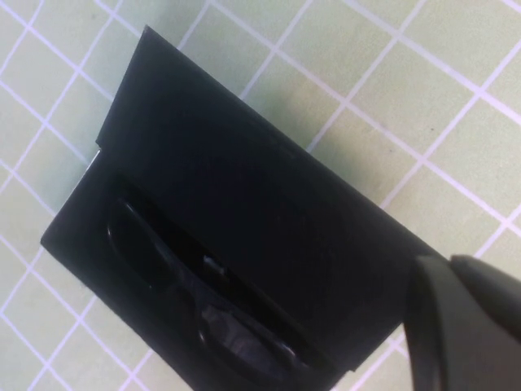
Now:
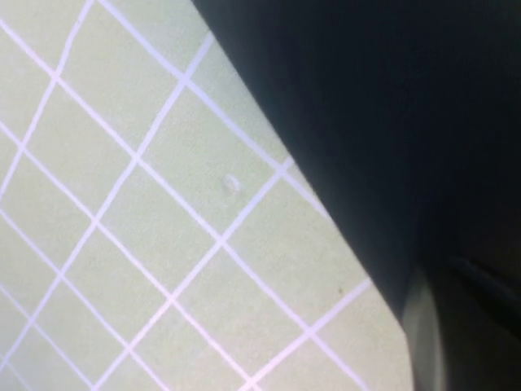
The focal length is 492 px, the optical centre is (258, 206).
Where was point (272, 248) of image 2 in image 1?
[110, 321]
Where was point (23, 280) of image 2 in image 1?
out of view
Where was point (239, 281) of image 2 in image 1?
[90, 345]
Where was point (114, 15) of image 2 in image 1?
[23, 186]
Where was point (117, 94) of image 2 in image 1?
[21, 230]
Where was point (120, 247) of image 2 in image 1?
[14, 330]
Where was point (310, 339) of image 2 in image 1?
[133, 380]
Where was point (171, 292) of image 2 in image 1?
[46, 359]
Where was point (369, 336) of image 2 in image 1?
[166, 372]
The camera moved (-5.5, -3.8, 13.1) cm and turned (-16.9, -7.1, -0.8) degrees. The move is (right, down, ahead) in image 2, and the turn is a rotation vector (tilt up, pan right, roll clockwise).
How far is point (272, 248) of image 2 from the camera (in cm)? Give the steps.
In image 1: (110, 321)
Lens distortion: small
With the camera's turn undone = (110, 321) rotated by (16.9, 7.1, 0.8) degrees = (177, 171)
Parallax in x = 177 - 272 = -95 px
Pixels from centre = 177 - 258 = -81 px
Depth = (focal length * move right - pixels from centre * move ahead) / parallax = (492 * (-5.5) - (-81) * 13.1) / (-95) = (-2706 - (-1061.1)) / (-95) = -1644.9 / (-95) = 17.3 cm
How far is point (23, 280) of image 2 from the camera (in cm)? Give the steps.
In image 1: out of view, so can't triangulate
Estimated depth ~ 24.6 cm
